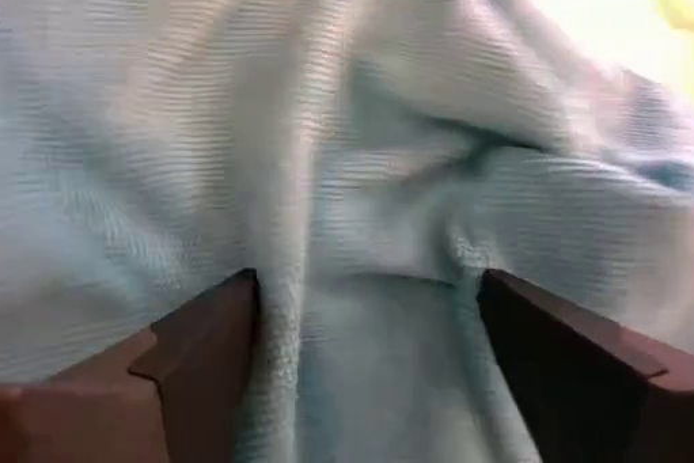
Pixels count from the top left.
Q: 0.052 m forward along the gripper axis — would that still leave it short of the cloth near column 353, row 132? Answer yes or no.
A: No.
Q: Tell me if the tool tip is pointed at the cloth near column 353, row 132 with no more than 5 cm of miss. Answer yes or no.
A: Yes.
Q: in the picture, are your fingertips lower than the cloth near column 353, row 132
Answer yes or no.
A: Yes.
